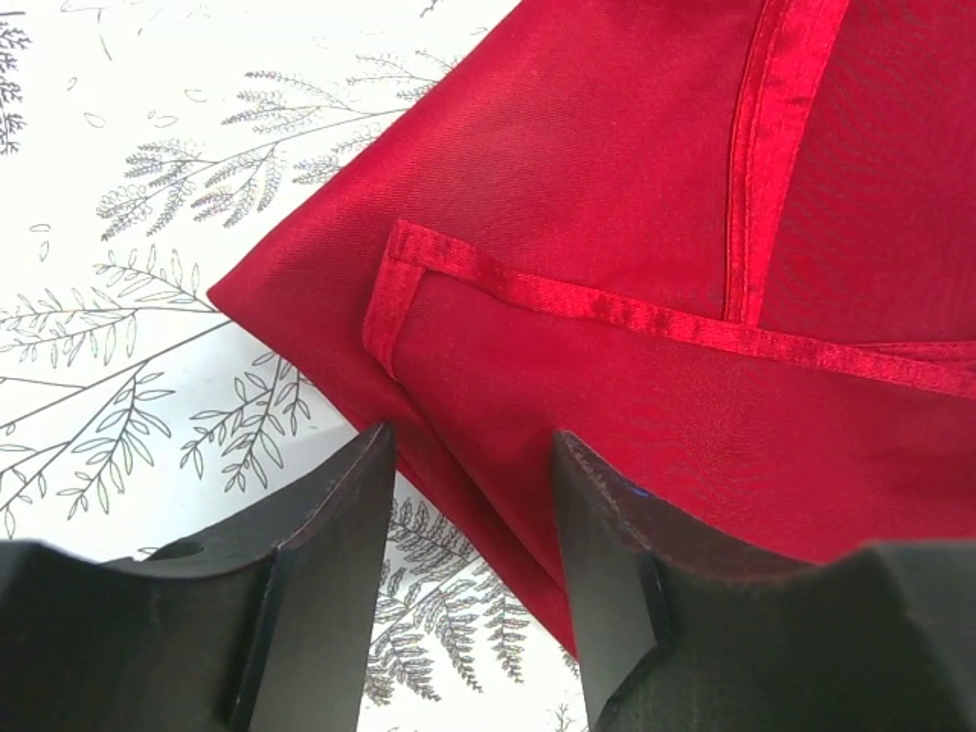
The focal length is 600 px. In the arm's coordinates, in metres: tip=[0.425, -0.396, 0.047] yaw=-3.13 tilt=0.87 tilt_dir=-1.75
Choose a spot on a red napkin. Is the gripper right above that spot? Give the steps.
Red napkin: at (668, 229)
Where the gripper would land: (463, 438)
Gap right in the picture ≈ 0.061 m
Gap up in the picture ≈ 0.058 m
Picture right, in the arm's axes = (cos(yaw), sin(yaw)) = (cos(-3.13), sin(-3.13)) = (-1.000, -0.012)
Picture up, in the arm's axes = (-sin(yaw), cos(yaw)) = (0.012, -1.000)
Move = gap right × picture right + gap up × picture up = 0.061 × (-1.000, -0.012) + 0.058 × (0.012, -1.000) = (-0.060, -0.059) m
New position = tip + move = (0.425, -0.396) + (-0.060, -0.059) = (0.365, -0.455) m
Distance to move = √((-0.060)² + (-0.059)²) = 0.084 m
Lined up (within 0.02 m)? 0.084 ≥ 0.02, so no
